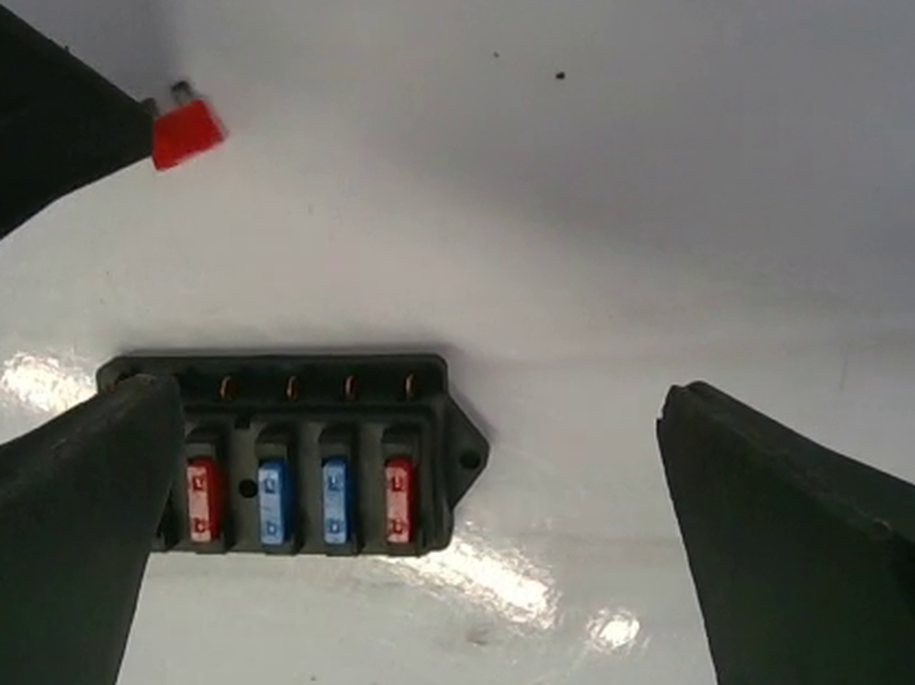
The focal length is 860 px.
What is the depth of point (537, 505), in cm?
23.2
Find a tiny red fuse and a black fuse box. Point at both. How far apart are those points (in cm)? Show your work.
Tiny red fuse: pixel (398, 468), depth ~ 19.4 cm
Black fuse box: pixel (316, 453), depth ~ 20.6 cm
Difference in the image plane ~ 2.0 cm
Depth difference = 20.6 - 19.4 = 1.2 cm
Total distance = sqrt(difference in the image plane**2 + depth difference**2) = sqrt(2.0**2 + 1.2**2) = 2.3 cm
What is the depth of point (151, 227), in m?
0.230
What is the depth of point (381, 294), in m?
0.226
